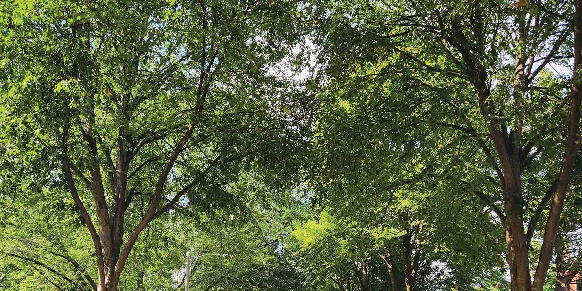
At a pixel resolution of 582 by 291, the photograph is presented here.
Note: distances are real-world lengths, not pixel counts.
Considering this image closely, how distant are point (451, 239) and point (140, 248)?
943 cm

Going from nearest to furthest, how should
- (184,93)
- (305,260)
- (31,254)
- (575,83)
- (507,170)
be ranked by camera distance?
(575,83)
(507,170)
(184,93)
(31,254)
(305,260)

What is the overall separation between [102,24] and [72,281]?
13839 millimetres

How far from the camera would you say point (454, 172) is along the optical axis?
29.0 feet

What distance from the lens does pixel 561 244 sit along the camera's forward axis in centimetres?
860

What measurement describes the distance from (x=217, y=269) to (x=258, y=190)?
42.9 ft

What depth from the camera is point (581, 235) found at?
10758mm

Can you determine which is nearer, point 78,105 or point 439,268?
point 78,105

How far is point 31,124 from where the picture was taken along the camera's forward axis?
23.3 feet

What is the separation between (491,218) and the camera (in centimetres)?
1189

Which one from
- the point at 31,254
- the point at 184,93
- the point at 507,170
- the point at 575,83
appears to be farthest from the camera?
the point at 31,254

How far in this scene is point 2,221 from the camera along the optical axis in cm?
1095

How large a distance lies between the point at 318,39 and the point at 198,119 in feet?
9.76

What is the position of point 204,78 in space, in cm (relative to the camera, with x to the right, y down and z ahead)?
(-180, -139, 845)

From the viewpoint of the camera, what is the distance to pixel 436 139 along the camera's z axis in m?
7.80

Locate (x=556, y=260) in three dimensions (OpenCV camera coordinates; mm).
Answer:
(7162, 3098, 11000)

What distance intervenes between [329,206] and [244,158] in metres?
2.53

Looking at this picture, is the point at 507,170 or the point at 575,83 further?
the point at 507,170

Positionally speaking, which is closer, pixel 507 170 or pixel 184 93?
pixel 507 170

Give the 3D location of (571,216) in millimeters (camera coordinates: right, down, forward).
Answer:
(6329, 1614, 9203)

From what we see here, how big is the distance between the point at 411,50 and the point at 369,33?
8.69 feet

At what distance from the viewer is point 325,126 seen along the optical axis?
366 inches

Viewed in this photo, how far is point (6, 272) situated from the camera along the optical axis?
16844 millimetres
